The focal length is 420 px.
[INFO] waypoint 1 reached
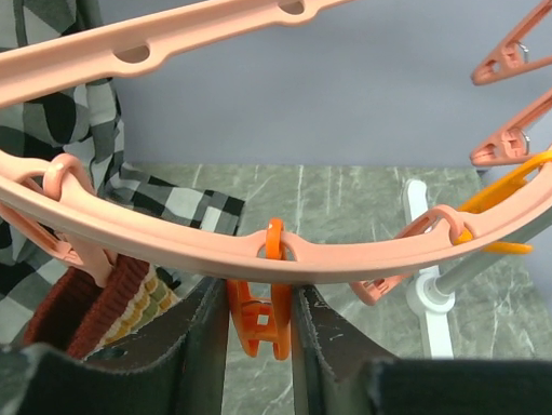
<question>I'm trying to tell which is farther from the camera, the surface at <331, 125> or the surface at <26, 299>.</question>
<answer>surface at <331, 125></answer>
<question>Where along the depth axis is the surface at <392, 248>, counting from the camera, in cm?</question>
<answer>12.5</answer>
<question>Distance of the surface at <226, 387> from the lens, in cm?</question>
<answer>43.5</answer>
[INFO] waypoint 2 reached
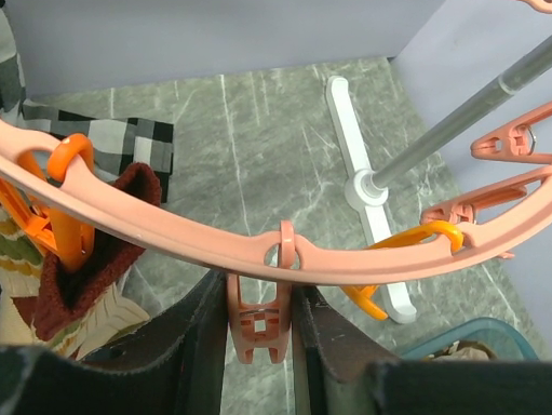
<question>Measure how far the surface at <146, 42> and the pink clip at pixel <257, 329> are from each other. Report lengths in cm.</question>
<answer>43.6</answer>
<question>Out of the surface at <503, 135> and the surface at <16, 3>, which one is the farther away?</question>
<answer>surface at <16, 3></answer>
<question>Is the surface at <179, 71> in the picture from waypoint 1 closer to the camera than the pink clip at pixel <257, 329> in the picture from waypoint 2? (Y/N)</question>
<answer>N.</answer>
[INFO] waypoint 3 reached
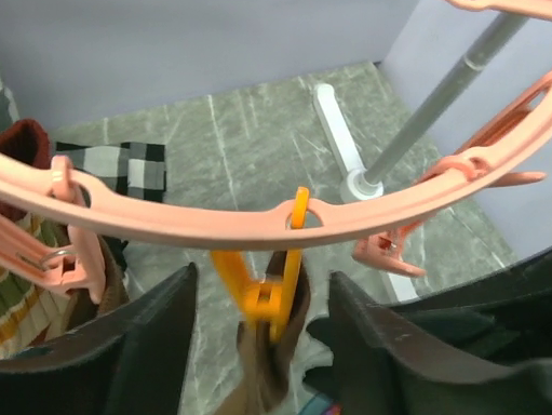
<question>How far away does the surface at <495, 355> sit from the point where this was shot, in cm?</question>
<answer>18.3</answer>
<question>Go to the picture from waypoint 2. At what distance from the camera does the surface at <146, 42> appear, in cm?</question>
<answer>48.6</answer>
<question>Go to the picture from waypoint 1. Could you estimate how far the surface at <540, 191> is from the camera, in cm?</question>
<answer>14.6</answer>
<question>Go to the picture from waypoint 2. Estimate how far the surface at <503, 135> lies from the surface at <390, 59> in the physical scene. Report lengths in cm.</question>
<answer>61.7</answer>
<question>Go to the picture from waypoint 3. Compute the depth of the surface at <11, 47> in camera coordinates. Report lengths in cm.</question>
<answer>42.1</answer>
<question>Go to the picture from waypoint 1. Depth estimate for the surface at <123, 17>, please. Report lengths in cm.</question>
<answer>40.8</answer>
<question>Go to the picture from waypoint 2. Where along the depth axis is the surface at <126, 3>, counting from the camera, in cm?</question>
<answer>42.8</answer>
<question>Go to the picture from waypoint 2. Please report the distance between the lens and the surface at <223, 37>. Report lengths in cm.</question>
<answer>53.3</answer>
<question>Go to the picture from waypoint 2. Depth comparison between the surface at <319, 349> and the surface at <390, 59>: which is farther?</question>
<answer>surface at <390, 59></answer>
